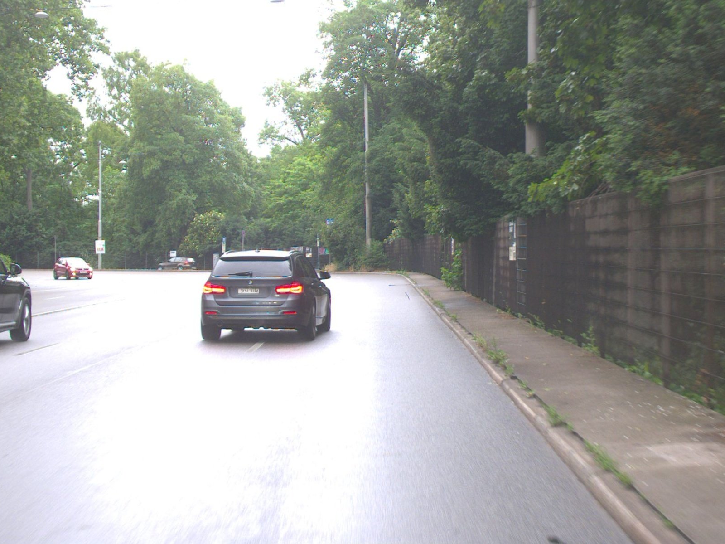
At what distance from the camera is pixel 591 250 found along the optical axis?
20424 mm

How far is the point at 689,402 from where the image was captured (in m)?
13.3

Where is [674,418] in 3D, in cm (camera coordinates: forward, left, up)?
(1208, -243, -113)

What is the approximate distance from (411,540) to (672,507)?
1.42m

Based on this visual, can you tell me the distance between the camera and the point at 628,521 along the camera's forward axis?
27.5 ft

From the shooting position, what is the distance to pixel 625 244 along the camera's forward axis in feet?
57.9

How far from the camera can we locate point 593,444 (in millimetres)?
10972

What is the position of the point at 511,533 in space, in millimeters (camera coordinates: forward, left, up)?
(8225, -791, -1377)

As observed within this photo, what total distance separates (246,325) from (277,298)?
86cm

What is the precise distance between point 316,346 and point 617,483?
14.0m

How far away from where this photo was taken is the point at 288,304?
76.8 ft

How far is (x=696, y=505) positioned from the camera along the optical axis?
8.23m

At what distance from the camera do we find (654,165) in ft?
47.5

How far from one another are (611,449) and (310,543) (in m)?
2.92

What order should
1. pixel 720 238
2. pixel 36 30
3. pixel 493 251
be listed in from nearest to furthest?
pixel 720 238, pixel 493 251, pixel 36 30

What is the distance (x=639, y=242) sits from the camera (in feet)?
54.4

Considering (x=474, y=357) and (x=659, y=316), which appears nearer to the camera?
(x=659, y=316)

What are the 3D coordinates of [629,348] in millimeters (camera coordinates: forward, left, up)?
(17347, -2980, -853)

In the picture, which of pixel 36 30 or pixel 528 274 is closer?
pixel 528 274

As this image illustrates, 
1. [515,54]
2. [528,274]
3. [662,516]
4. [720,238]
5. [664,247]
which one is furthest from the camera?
[515,54]

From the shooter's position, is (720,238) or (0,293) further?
(0,293)

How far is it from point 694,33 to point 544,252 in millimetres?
10648

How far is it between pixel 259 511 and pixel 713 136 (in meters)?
9.41
